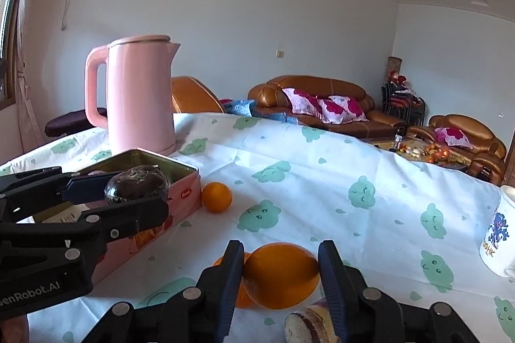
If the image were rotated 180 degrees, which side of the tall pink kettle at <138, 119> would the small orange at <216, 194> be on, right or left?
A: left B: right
A
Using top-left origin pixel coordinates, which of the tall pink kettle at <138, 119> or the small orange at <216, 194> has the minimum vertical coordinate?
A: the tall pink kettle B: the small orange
A
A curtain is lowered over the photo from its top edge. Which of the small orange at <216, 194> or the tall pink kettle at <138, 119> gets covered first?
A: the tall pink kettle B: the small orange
A
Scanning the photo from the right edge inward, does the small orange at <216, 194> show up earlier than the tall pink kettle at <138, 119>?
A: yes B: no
A
